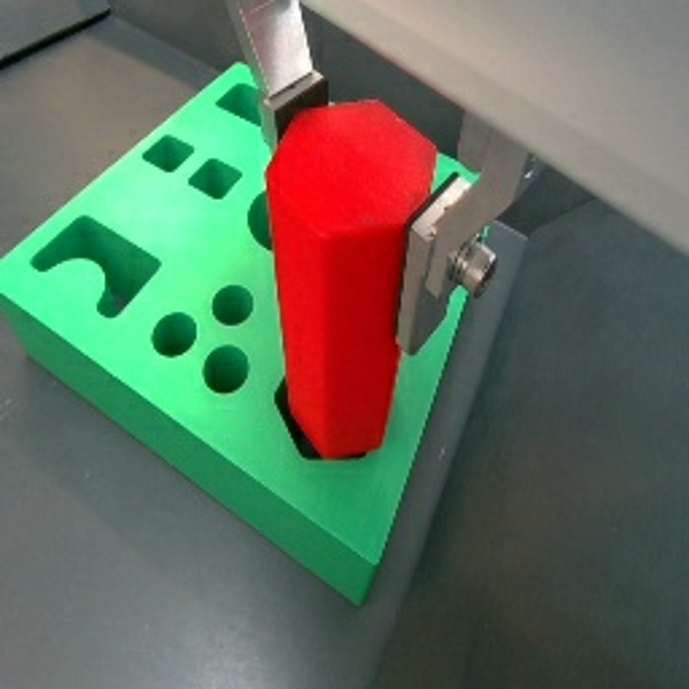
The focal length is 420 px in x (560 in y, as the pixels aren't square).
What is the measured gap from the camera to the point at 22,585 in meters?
0.195

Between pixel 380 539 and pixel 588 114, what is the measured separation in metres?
0.139

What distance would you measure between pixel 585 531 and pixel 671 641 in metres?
0.039

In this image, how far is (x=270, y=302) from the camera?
0.741 ft

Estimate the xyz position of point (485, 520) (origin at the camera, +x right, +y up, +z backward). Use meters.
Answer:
(0.071, -0.063, -0.198)

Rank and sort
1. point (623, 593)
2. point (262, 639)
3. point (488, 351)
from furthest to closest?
point (488, 351)
point (262, 639)
point (623, 593)

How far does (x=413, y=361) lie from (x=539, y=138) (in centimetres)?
15.0

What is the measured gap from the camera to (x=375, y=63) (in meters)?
0.361

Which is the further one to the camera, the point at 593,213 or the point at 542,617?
the point at 593,213

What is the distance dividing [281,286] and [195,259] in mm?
113

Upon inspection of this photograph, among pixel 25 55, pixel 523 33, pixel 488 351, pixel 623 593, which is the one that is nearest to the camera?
pixel 523 33

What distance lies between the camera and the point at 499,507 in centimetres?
19.8

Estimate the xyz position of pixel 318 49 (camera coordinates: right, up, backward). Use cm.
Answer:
(-1.6, 19.9, -37.5)

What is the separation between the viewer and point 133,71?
1.387 feet

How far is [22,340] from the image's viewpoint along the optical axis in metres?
0.240

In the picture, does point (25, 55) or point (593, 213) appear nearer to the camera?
point (593, 213)

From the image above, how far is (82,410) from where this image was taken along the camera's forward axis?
240 millimetres

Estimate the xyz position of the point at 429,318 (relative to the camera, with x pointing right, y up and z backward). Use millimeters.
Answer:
(29, 6, -133)

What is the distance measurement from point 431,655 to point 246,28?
0.187 metres

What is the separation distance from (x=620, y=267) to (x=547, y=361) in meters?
0.063

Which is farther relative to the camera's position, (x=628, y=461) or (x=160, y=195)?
(x=160, y=195)

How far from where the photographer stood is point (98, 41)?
445mm

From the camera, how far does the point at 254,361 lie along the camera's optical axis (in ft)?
0.677
